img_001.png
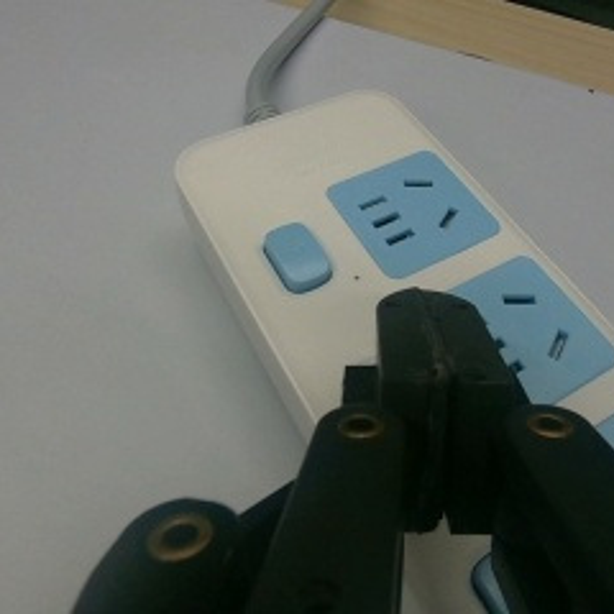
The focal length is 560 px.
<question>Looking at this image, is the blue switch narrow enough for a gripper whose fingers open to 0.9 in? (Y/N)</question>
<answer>Y</answer>
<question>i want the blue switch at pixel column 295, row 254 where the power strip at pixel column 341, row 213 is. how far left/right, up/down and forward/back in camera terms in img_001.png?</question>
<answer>0.4 in to the right, 0.4 in up, 0.4 in forward</answer>
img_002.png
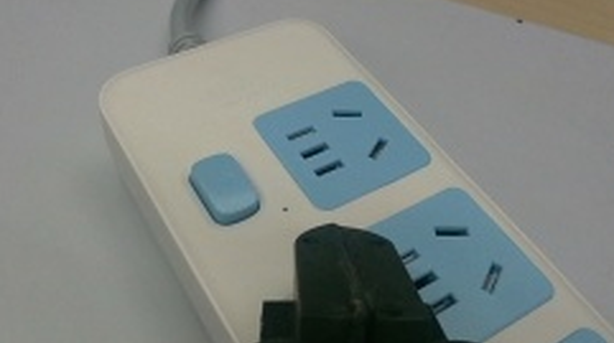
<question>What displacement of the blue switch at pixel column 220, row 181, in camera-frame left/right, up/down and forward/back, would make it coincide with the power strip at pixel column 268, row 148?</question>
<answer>0.4 in to the right, 0.4 in up, 0.4 in forward</answer>
